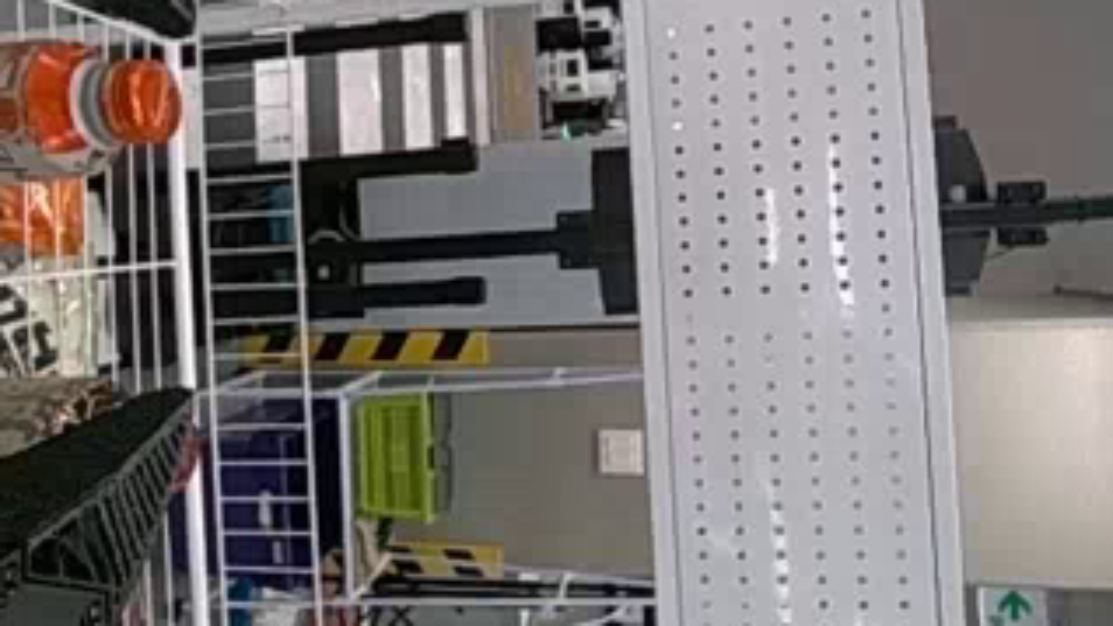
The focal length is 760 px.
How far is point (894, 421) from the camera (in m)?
0.488
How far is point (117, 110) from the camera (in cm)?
33.1
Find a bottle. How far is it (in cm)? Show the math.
Pixel: (1, 113)
Edge pixels: (18, 43), (29, 179)
Size in the image = sqrt((29 - 18)^2 + (179 - 43)^2) = 136 px
Actual size ≈ 6.2 cm
Distance = focal length * actual size / size in the image = 760 * 6.2 / 136 = 34.6 cm
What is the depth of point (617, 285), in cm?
148.8
